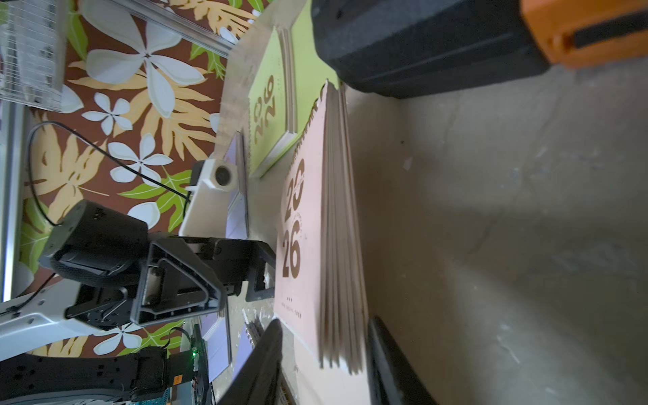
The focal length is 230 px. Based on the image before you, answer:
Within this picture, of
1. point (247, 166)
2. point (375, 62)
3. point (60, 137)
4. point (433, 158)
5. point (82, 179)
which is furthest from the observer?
point (82, 179)

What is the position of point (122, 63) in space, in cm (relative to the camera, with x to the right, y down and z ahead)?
(-53.2, -34.3, 60.0)

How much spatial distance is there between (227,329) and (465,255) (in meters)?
0.432

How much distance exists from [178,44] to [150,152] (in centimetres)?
30.3

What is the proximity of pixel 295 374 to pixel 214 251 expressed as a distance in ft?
0.480

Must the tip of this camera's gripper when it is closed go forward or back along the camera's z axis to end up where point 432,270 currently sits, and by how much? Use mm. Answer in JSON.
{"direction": "forward", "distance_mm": 34}

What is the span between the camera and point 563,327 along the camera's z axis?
0.286ft

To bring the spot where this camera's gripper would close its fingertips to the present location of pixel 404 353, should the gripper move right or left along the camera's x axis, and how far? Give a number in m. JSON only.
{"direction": "right", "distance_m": 0.049}

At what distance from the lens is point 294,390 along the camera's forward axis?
8.94 inches

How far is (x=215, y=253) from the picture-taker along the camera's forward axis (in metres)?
0.253

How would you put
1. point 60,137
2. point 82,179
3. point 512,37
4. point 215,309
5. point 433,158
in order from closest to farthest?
point 512,37, point 433,158, point 215,309, point 60,137, point 82,179

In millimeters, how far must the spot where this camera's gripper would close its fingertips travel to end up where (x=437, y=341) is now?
71

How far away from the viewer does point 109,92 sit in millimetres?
600

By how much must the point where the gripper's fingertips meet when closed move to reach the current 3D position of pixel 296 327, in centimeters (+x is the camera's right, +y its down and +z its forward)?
(-1.3, 0.7, 1.6)

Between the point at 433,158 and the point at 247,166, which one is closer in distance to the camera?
the point at 433,158

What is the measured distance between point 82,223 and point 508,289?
33.7cm

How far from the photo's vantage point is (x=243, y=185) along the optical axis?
41.7cm

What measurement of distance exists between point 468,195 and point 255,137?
12.56 inches

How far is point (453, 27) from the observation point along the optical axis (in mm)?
72

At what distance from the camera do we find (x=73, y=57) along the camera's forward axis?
1.808ft

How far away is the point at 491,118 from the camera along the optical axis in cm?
11.3

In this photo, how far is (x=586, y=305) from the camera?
0.083 metres

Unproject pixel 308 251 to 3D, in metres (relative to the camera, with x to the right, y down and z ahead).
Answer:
(-0.007, 0.023, 0.113)

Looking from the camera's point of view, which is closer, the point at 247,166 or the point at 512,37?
the point at 512,37

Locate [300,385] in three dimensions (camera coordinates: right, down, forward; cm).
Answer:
(-2.1, 16.6, 22.0)

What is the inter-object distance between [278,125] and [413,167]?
0.191 metres
